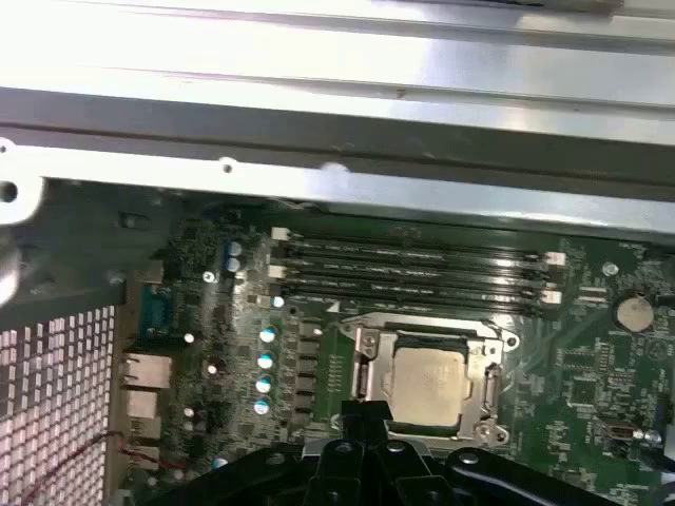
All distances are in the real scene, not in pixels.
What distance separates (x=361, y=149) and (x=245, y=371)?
7.50 inches

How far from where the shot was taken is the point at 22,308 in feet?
0.46

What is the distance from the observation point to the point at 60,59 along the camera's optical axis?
0.26 meters

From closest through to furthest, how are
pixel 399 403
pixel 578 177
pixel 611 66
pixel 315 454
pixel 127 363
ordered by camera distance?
1. pixel 578 177
2. pixel 315 454
3. pixel 127 363
4. pixel 399 403
5. pixel 611 66

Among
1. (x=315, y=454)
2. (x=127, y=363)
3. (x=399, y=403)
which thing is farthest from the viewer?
(x=399, y=403)

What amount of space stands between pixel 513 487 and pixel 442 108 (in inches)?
9.16

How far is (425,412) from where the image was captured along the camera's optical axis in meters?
0.24

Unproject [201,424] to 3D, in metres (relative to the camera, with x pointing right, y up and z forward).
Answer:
(-0.079, -0.097, 0.244)

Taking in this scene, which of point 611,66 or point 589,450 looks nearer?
point 589,450

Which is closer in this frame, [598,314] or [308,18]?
[598,314]

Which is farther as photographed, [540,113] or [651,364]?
[540,113]

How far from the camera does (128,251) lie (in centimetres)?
19.9

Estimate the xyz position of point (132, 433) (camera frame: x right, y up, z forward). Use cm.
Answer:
(-11.3, -9.7, 22.9)

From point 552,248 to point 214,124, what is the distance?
0.682 feet

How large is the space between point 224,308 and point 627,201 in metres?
0.21

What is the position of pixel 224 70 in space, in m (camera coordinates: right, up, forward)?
(-0.073, 0.123, 0.271)

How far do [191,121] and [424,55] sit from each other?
8.80 inches

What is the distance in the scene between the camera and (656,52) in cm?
26.7

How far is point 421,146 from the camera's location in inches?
3.55

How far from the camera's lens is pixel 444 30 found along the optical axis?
0.27 m

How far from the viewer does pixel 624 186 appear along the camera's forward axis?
0.09 m

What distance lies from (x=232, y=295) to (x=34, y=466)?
11.8 cm

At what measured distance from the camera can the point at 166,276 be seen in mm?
241
